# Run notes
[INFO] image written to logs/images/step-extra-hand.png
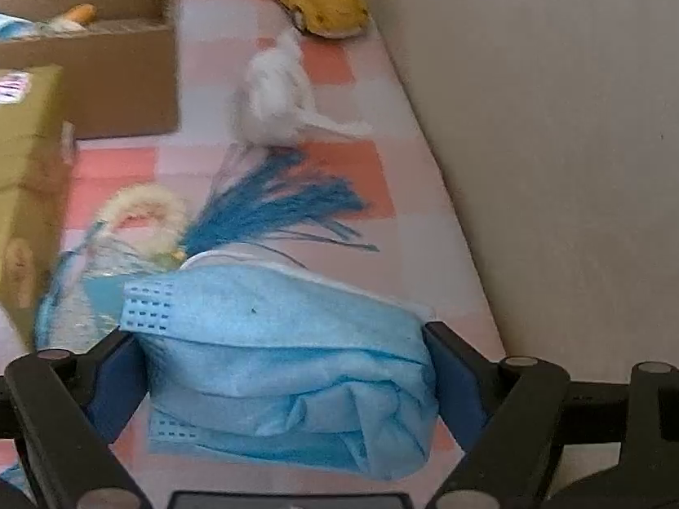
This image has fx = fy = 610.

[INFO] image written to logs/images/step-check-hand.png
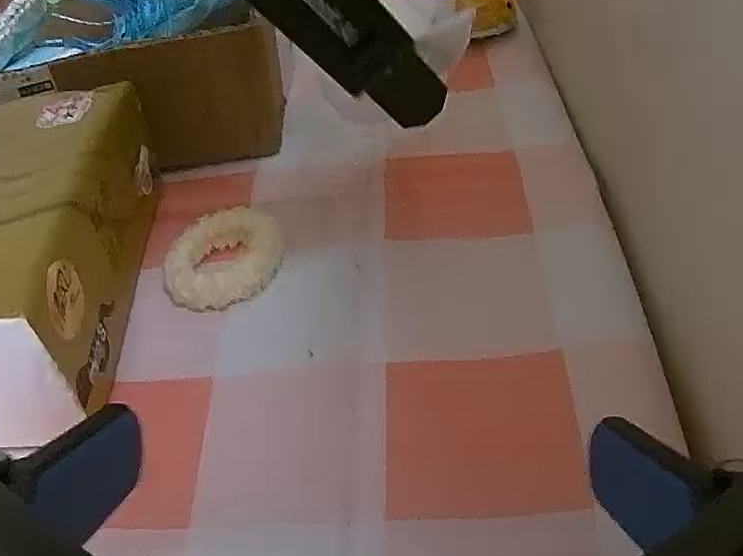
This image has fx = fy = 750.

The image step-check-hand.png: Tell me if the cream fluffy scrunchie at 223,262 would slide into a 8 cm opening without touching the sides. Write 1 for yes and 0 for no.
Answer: 1
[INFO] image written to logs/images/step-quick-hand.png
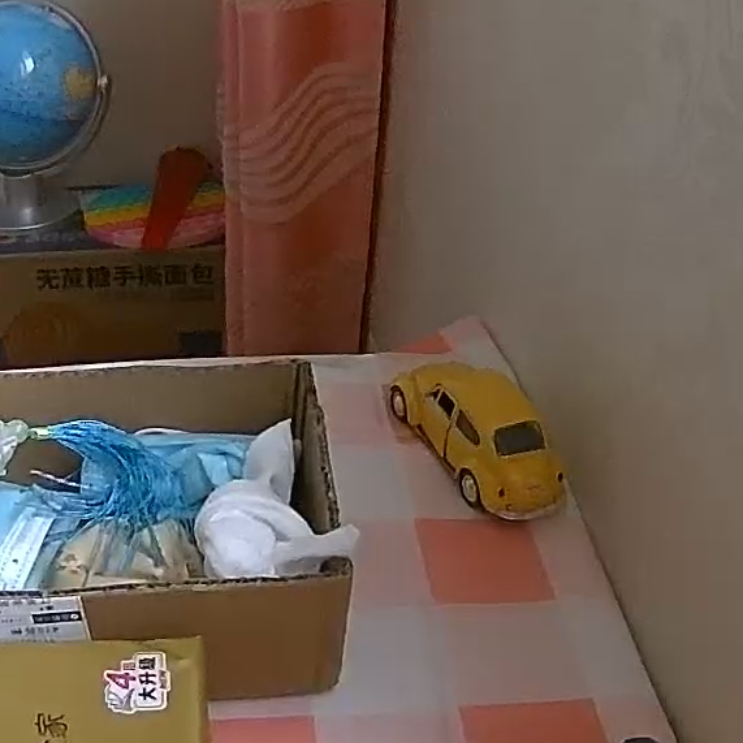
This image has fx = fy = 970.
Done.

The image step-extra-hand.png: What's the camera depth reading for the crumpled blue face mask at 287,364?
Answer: about 11.6 cm
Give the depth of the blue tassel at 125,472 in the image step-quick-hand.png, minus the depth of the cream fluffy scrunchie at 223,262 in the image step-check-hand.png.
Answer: 12.7 cm
